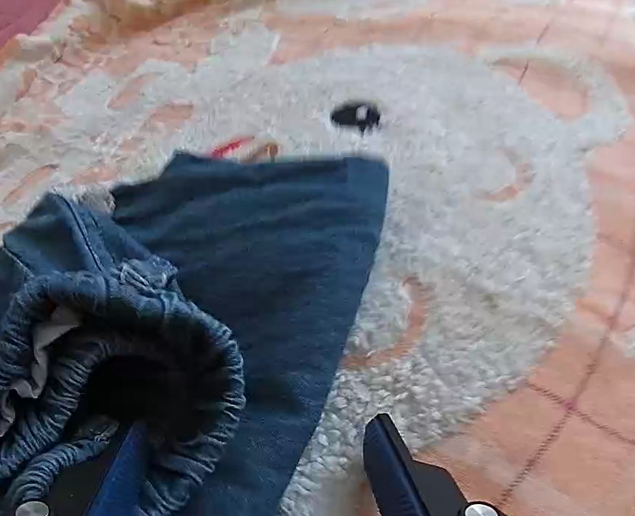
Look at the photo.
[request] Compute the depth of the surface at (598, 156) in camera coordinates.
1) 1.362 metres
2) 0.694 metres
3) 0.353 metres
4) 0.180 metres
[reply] 4)
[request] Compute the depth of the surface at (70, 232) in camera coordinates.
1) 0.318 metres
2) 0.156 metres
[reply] 2)
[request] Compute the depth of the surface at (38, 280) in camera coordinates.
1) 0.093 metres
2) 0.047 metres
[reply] 1)
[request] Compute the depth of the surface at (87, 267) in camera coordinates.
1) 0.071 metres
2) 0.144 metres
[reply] 2)
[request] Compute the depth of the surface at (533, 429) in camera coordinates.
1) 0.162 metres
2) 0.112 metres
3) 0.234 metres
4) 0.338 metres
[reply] 2)
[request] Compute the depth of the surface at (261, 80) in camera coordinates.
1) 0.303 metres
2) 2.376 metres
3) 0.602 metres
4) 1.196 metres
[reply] 1)
